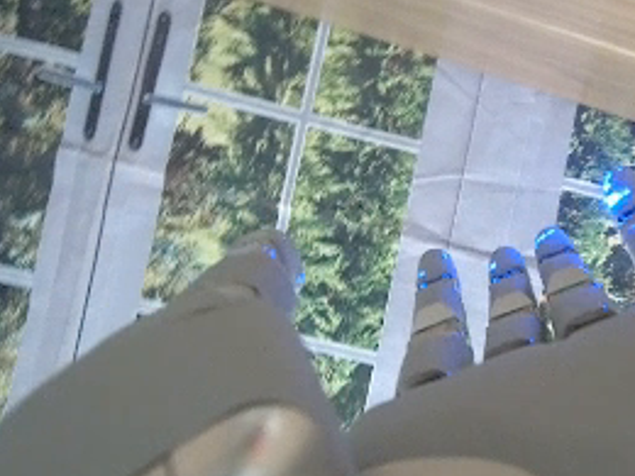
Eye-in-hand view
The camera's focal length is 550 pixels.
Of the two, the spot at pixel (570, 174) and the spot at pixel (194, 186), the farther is the spot at pixel (194, 186).
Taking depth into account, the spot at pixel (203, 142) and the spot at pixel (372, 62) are 180 mm apart.
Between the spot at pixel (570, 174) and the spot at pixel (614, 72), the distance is 139 mm.
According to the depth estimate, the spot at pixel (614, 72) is 391 mm from the camera.
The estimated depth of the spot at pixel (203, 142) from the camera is 595 mm.
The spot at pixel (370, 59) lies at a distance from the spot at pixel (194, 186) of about 207 mm.
